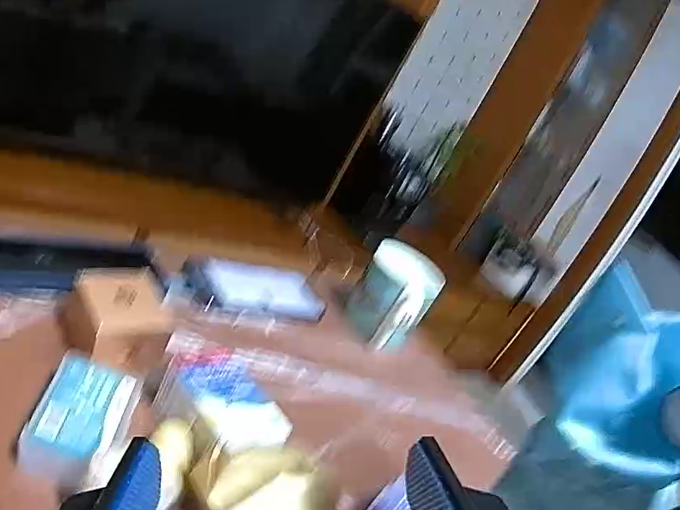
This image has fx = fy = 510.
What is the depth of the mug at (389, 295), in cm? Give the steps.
True span ≈ 7.7 cm
Endpoints: (361, 277), (422, 317)
Apparent span = √((422 − 361)² + (317 − 277)²) = 73 px
Depth = focal length × true span ÷ apparent span = 510 × 7.7 ÷ 73 = 53.8 cm
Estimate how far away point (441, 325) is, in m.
2.098
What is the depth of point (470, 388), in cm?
239.3
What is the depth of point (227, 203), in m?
1.484
